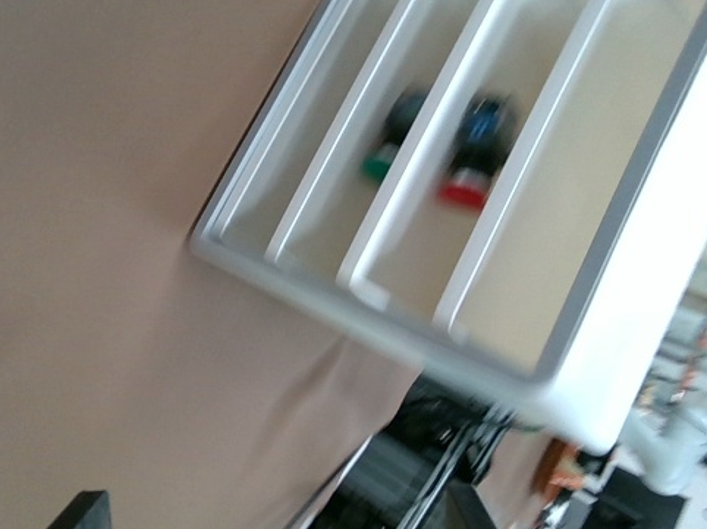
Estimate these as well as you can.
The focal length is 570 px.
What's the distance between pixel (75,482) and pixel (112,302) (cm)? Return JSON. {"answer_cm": 15.4}
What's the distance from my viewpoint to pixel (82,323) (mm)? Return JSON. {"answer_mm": 392}
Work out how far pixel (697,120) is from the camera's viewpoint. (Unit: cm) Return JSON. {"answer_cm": 35.2}
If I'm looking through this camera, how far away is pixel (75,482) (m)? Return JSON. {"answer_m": 0.430}
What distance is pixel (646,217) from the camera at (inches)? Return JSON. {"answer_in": 12.9}
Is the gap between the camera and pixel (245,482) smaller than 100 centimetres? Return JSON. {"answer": true}
